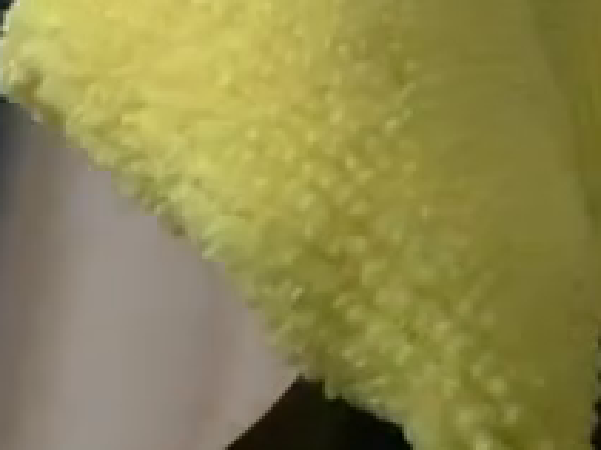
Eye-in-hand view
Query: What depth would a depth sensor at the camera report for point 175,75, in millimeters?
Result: 83 millimeters
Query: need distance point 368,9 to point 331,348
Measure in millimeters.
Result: 30 millimeters
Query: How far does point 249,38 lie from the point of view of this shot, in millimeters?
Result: 82 millimeters
